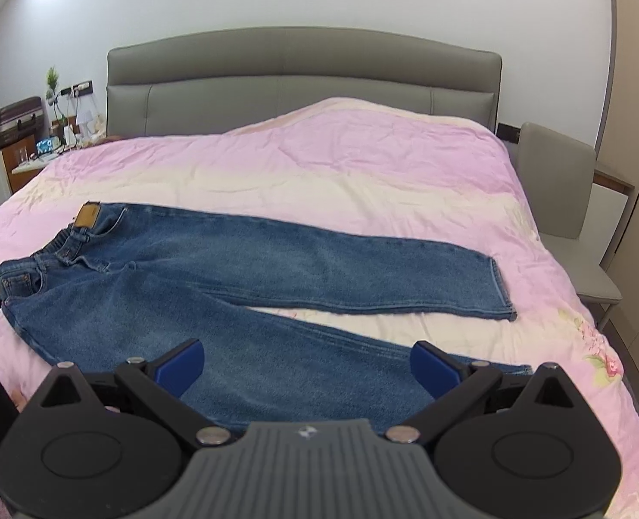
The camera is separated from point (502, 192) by 0.877 metres.
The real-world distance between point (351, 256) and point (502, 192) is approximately 0.605 metres.
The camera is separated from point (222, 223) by 0.690 metres.
